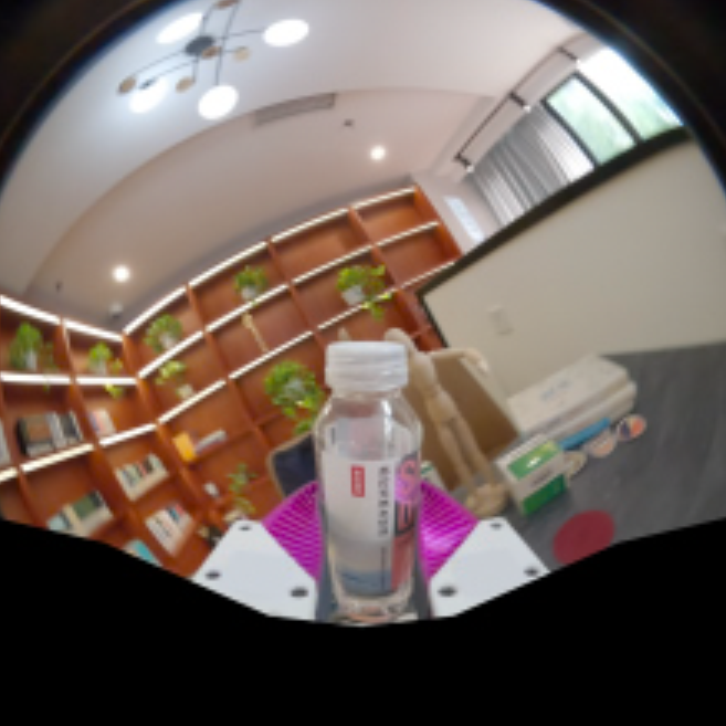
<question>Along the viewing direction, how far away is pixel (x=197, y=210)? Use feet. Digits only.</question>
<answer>5.1</answer>
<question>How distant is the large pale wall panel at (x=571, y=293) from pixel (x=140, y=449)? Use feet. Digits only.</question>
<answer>9.6</answer>
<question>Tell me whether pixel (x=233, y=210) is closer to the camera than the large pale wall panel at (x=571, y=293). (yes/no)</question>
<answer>no</answer>
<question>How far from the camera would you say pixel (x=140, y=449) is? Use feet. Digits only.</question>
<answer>6.1</answer>
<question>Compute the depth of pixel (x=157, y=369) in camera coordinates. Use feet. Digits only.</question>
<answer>7.1</answer>
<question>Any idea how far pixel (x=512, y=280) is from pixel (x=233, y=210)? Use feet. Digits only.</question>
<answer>6.4</answer>
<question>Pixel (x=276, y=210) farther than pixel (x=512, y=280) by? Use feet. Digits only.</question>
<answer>4.3</answer>
